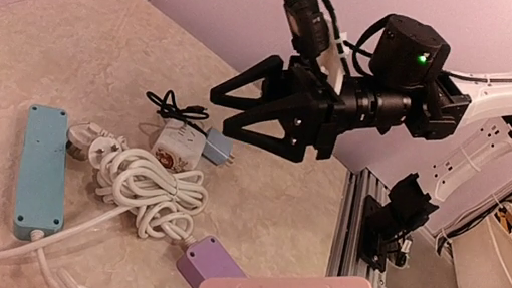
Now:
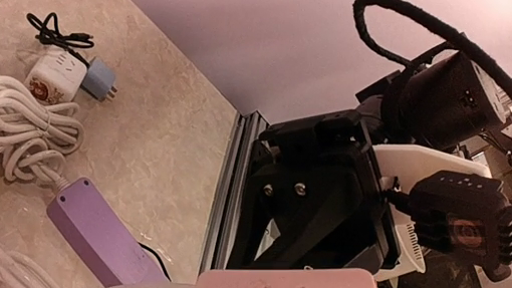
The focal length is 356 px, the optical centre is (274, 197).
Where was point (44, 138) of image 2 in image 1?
[173, 202]
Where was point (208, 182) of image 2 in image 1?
[324, 237]
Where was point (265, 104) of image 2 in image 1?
[374, 160]
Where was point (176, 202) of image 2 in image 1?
[295, 257]
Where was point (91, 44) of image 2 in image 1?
[206, 116]
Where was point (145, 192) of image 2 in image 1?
[265, 248]
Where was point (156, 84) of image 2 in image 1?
hidden
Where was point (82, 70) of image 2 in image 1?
[202, 140]
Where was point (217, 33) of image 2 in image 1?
hidden
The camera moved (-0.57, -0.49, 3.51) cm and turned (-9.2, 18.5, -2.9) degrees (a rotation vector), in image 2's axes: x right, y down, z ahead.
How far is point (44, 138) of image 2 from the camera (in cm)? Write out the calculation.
Same point in image 1: (173, 202)
Lens distortion: too large to triangulate
Estimated depth ≈ 28.8 cm
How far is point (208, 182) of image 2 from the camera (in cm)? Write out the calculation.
Same point in image 1: (324, 237)
Lens distortion: small
With the camera's turn undone = (324, 237) rotated by (9.2, -18.5, 2.9) degrees = (207, 179)
Parallax in y = 179 − 182 = -3 px, too small to triangulate
Estimated depth ≈ 56.4 cm
